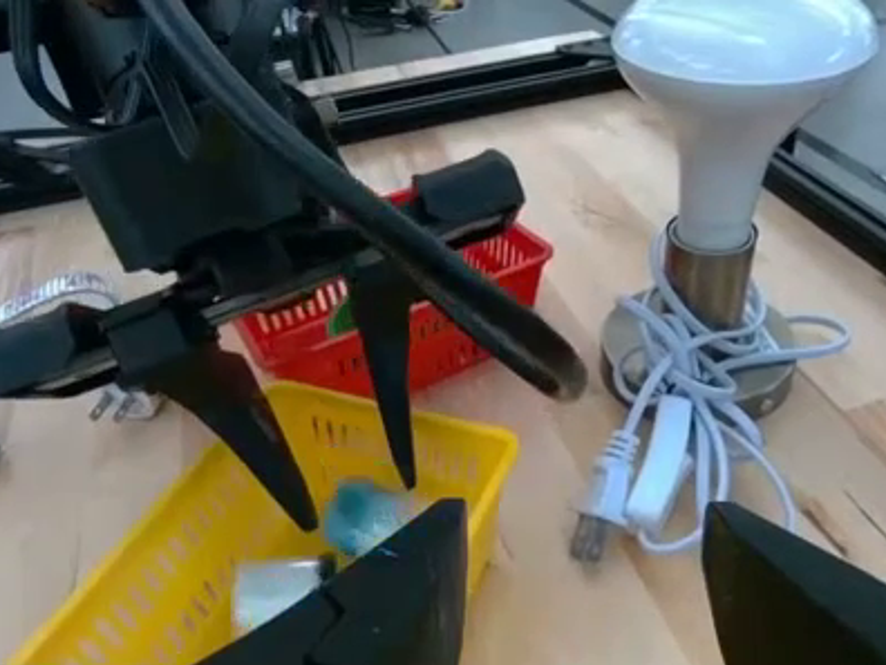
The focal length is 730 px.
Only counting the approach direction, the red tray at (x=309, y=357) is forward of the fingertip plane by 21.1 centimetres.
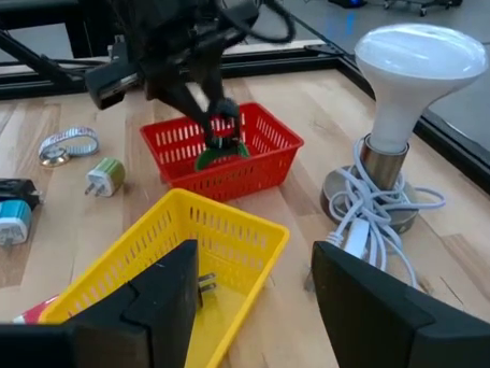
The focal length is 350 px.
Only counting the approach direction, the red tray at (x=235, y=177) is forward of the fingertip plane by 24.9 centimetres.
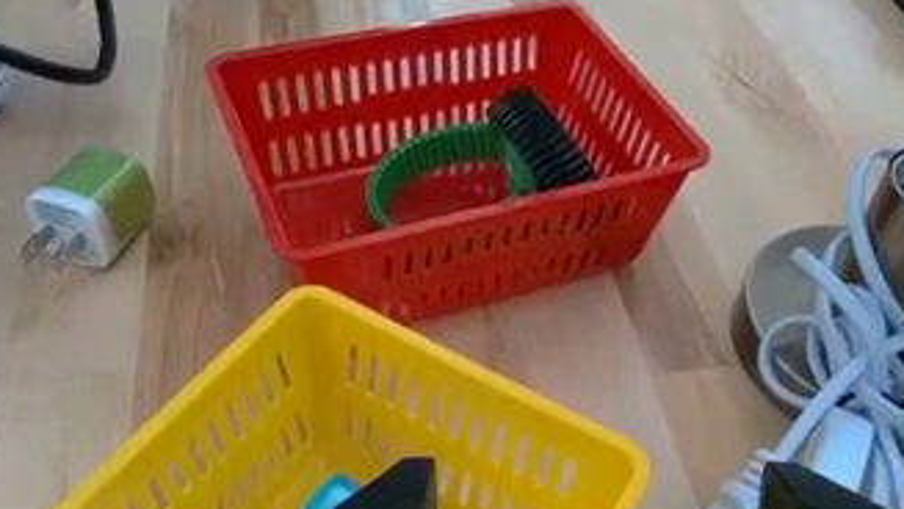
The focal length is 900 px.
Only counting the approach direction, the small green-and-white plug is forward of the fingertip plane by 21.5 centimetres.
